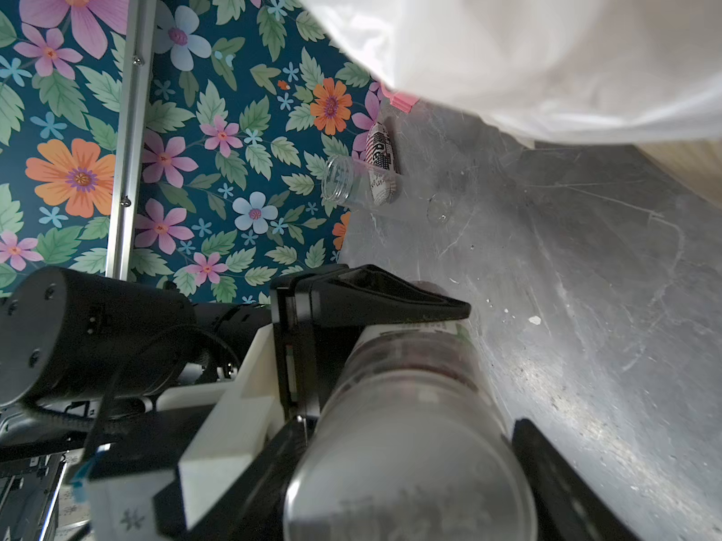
Point 196,39 appears at a camera distance of 0.542 meters.
From the lens, point 45,204 is about 0.559 meters away.
The camera is separated from point 250,473 by 0.076 meters.
